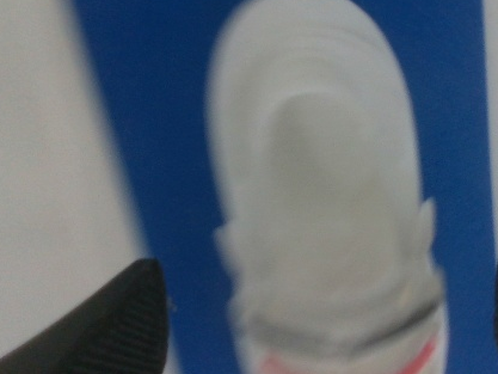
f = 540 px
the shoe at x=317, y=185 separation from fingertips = 41 mm
